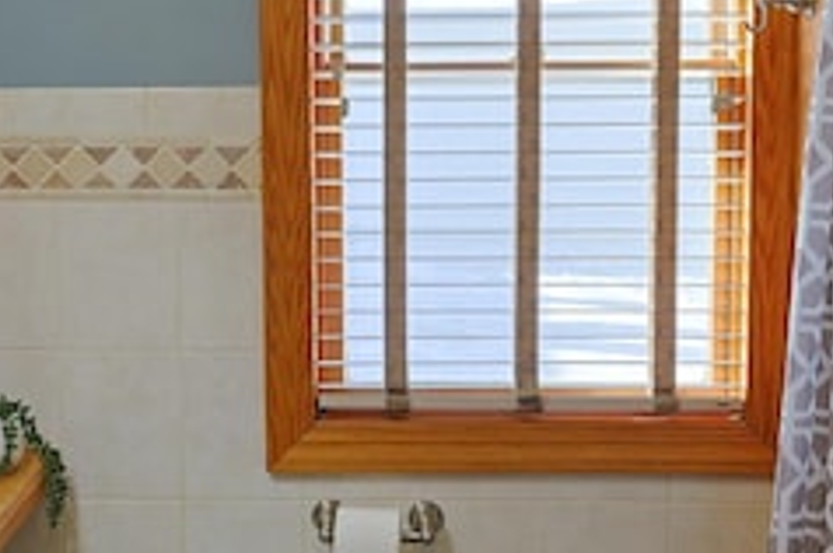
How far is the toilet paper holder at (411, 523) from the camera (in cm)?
219.5
